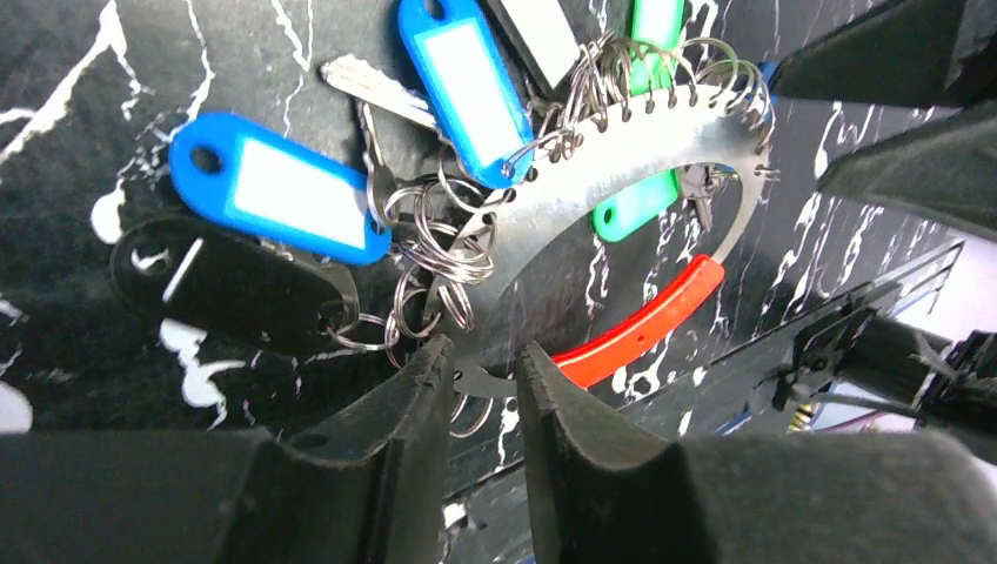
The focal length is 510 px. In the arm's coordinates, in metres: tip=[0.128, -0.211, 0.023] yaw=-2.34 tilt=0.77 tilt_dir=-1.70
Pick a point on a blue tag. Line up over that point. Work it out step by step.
Blue tag: pixel (258, 185)
Going straight down, the gripper lands at: (474, 342)
Gap right in the image ≈ -0.053 m
Gap up in the image ≈ 0.056 m
Image right, in the arm's axes = (cos(yaw), sin(yaw)) = (cos(-2.34), sin(-2.34)) = (-0.696, -0.718)
Image up, in the arm's axes = (-sin(yaw), cos(yaw)) = (0.718, -0.696)
Move = gap right × image right + gap up × image up = -0.053 × (-0.696, -0.718) + 0.056 × (0.718, -0.696) = (0.077, -0.001) m
Goal = tip + move = (0.128, -0.211) + (0.077, -0.001) = (0.205, -0.212) m
Length of the move = √(0.077² + (-0.001)²) = 0.077 m
Lined up before the move (within 0.02 m)? 0.077 ≥ 0.02, so no
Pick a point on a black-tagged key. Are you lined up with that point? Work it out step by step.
Black-tagged key: pixel (195, 276)
Going straight down, the gripper lands at: (474, 342)
Gap right in the image ≈ -0.067 m
Gap up in the image ≈ 0.037 m
Image right, in the arm's axes = (cos(yaw), sin(yaw)) = (cos(-2.34), sin(-2.34)) = (-0.696, -0.718)
Image up, in the arm's axes = (-sin(yaw), cos(yaw)) = (0.718, -0.696)
Move = gap right × image right + gap up × image up = -0.067 × (-0.696, -0.718) + 0.037 × (0.718, -0.696) = (0.073, 0.022) m
Goal = tip + move = (0.128, -0.211) + (0.073, 0.022) = (0.201, -0.189) m
Length of the move = √(0.073² + 0.022²) = 0.076 m
Lined up (within 0.02 m)? 0.076 ≥ 0.02, so no
